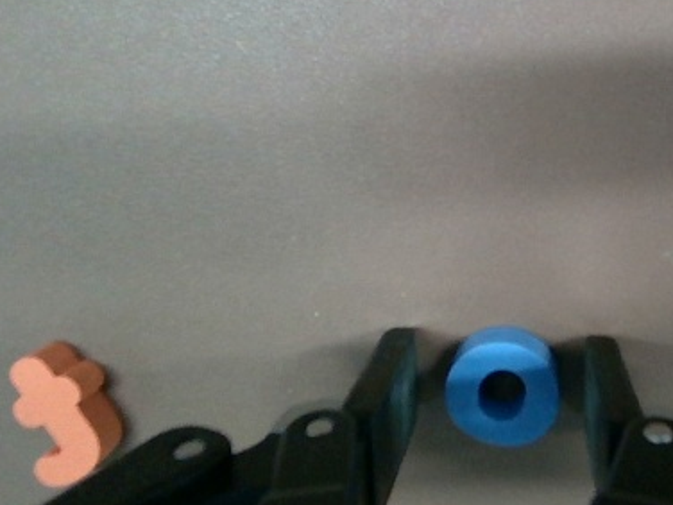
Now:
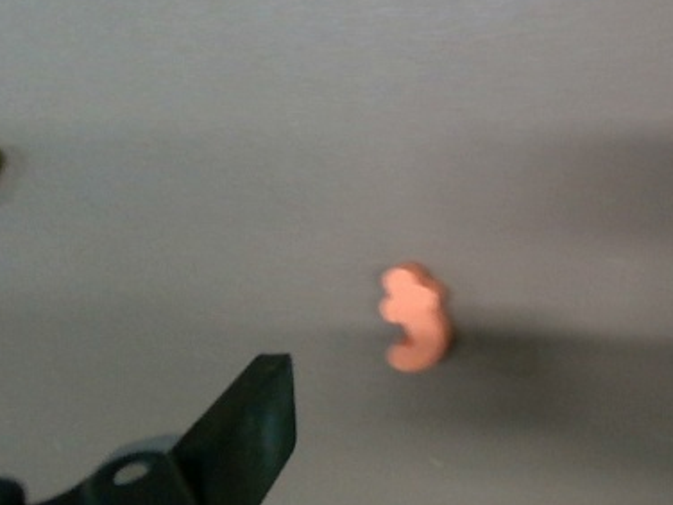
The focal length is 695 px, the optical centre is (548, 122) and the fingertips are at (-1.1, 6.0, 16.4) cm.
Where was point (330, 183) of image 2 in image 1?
out of view
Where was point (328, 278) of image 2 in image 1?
out of view
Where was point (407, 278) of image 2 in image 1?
[38, 368]
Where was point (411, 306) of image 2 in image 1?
[52, 403]
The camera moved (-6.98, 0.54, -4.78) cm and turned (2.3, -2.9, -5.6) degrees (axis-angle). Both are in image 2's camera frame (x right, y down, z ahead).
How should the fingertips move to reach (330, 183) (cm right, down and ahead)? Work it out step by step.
In image 1: out of view, so can't triangulate
Depth ≈ 21.0 cm
Right of the camera = (x - centre x) × depth / focal length = (330 - 548) × 21.0 / 695 = -6.6 cm
Down from the camera = (y - centre y) × depth / focal length = (183 - 122) × 21.0 / 695 = 1.8 cm
From the fingertips = (right, down, depth) - fingertips = (-6.6, 1.8, 21.0) - (-1.1, 6.0, 16.4) = (-5.5, -4.2, 4.6) cm
Between the fingers? no
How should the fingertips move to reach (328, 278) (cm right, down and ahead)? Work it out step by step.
In image 1: out of view, so can't triangulate
Depth ≈ 21.3 cm
Right of the camera = (x - centre x) × depth / focal length = (328 - 548) × 21.3 / 695 = -6.7 cm
Down from the camera = (y - centre y) × depth / focal length = (278 - 122) × 21.3 / 695 = 4.8 cm
From the fingertips = (right, down, depth) - fingertips = (-6.7, 4.8, 21.3) - (-1.1, 6.0, 16.4) = (-5.6, -1.2, 4.9) cm
Between the fingers? no
